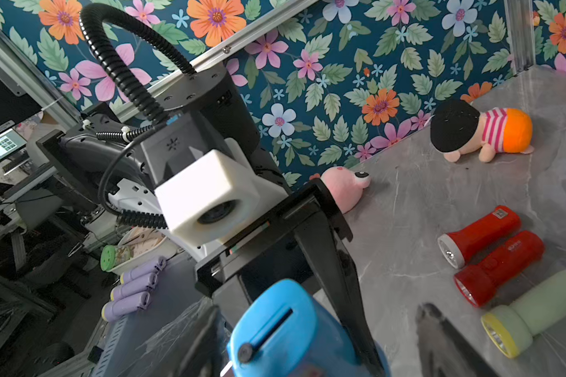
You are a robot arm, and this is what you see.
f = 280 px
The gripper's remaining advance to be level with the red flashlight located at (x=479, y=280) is 0.201 m.
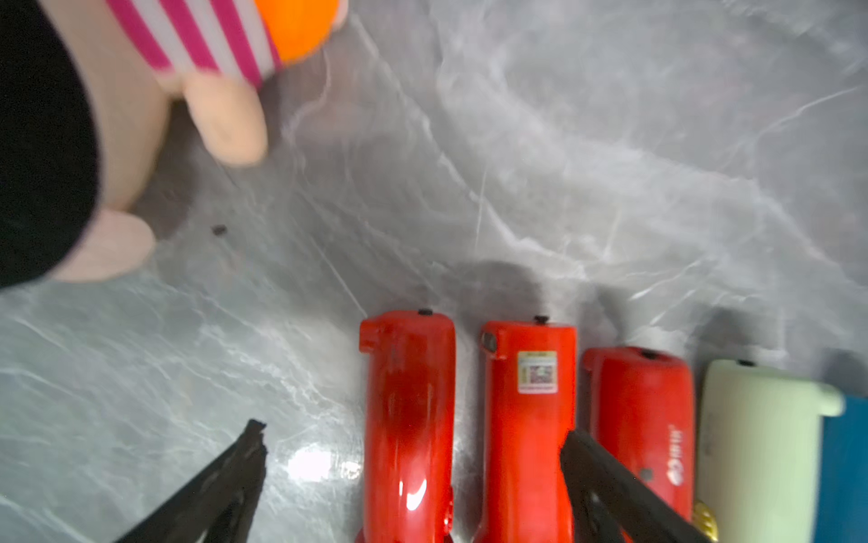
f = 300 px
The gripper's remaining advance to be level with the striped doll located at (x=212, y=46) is 0.055 m.
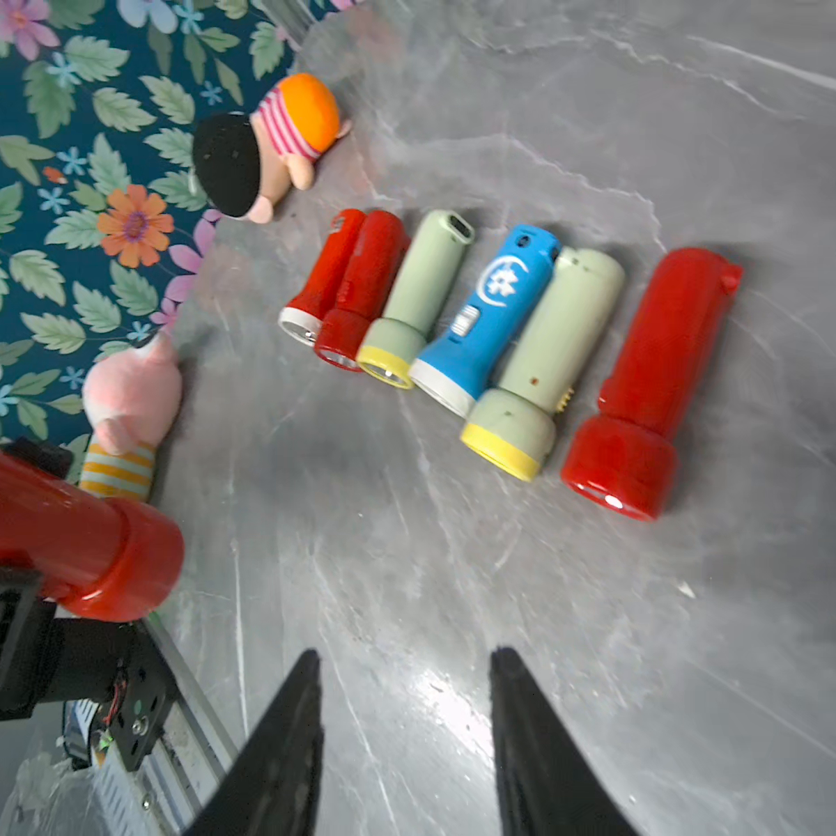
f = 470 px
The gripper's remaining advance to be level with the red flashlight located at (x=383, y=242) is 0.325 m.
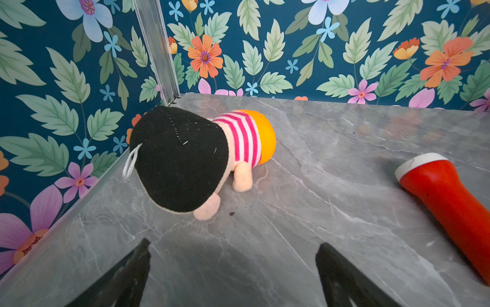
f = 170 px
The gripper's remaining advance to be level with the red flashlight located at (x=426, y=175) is 0.096 m.
